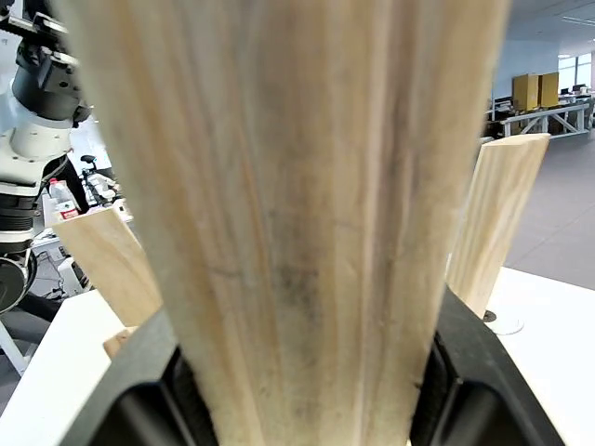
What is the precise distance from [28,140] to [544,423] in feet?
1.308

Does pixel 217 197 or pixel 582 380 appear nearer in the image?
pixel 217 197

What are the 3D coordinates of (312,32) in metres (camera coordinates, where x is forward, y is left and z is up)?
(0.040, -0.001, 0.029)

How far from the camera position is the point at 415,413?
0.062m

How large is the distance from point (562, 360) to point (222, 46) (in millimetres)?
381

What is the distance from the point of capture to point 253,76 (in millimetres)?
41

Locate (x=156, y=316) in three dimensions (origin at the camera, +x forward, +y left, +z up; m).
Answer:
(0.064, 0.034, -0.018)

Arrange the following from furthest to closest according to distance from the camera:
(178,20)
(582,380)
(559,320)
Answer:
(559,320)
(582,380)
(178,20)

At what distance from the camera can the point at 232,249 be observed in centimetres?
4.9

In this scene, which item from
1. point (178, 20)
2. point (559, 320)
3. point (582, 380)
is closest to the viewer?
point (178, 20)

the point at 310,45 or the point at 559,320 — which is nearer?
the point at 310,45

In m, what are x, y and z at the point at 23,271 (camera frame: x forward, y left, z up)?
(0.335, 0.341, -0.042)

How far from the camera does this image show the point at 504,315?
0.349 m

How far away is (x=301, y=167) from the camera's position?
0.146 feet

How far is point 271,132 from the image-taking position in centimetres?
4.3

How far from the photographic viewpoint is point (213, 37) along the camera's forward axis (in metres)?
0.040

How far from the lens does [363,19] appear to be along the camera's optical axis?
0.040m

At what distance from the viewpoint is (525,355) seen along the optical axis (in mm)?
289

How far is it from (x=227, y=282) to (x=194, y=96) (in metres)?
0.031

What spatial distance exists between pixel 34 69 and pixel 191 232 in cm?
31.1

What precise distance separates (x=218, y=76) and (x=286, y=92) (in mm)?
10

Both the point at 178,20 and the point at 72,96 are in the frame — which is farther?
the point at 72,96

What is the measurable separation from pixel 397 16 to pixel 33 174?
1.298ft
